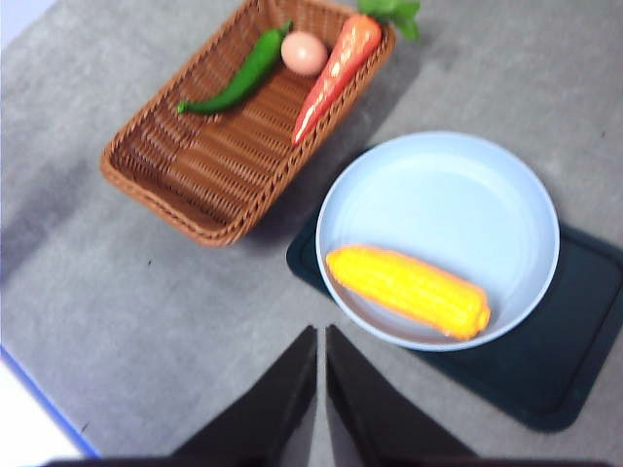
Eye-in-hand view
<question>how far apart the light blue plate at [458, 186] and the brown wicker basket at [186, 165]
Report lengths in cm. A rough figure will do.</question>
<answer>28</answer>
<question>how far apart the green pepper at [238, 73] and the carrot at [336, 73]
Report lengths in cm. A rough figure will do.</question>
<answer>13</answer>
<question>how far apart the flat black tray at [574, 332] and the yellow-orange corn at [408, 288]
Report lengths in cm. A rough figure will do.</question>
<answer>13</answer>
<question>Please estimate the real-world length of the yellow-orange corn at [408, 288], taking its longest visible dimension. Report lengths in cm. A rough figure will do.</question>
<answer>13</answer>
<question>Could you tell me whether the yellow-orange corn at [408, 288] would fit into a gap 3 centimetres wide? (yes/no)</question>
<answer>no</answer>
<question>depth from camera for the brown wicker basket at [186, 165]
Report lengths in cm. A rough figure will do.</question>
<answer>48</answer>
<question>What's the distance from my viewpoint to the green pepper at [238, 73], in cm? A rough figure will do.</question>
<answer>50</answer>
